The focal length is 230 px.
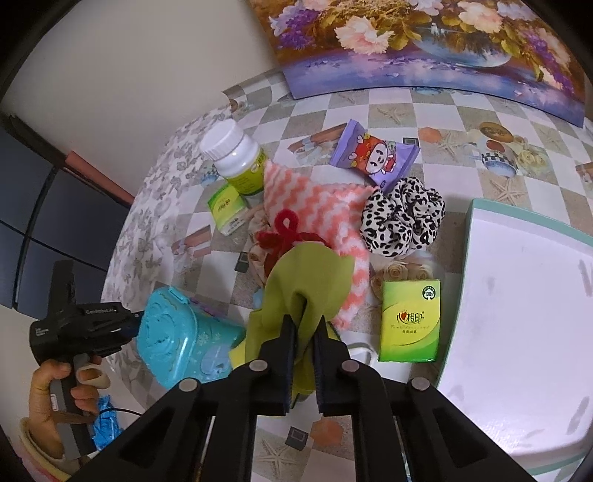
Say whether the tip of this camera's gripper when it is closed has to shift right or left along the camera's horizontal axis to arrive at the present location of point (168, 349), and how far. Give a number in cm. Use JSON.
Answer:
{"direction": "left", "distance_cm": 10.9}

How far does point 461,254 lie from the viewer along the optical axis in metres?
0.17

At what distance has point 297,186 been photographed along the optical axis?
0.20m

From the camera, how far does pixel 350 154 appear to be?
0.712ft

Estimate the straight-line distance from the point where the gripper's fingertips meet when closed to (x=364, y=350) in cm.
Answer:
8.1

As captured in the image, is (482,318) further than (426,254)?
No

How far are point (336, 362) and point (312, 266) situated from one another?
51 mm

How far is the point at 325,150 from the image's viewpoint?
267 millimetres

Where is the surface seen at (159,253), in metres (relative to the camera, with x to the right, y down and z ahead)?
(-0.250, -0.013, 0.349)

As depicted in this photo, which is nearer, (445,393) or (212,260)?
(445,393)

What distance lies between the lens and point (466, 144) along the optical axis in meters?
0.19

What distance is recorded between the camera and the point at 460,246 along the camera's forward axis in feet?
0.55

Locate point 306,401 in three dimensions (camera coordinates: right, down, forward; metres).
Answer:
(0.005, 0.128, 0.180)

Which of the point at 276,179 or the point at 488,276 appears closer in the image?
the point at 488,276

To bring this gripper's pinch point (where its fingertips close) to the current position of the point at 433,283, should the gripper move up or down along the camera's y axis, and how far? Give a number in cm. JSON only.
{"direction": "up", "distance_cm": 2.0}

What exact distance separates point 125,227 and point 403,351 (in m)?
0.66

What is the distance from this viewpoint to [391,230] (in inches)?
6.40

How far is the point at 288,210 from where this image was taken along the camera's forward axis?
170 mm

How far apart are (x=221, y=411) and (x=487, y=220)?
0.24m

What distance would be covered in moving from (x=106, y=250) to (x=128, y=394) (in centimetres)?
116.8

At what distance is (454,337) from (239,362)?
0.18m

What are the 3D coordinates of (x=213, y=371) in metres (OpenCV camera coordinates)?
(-0.084, 0.106, 0.190)

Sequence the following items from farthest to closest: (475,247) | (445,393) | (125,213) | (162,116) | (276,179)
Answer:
(125,213)
(162,116)
(276,179)
(475,247)
(445,393)

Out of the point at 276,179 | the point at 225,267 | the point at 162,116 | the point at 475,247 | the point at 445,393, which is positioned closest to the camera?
the point at 445,393

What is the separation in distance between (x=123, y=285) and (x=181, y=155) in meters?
0.34

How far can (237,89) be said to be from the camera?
0.38 metres

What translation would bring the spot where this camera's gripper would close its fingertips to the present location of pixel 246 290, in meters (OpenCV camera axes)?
(-0.061, -0.004, 0.117)
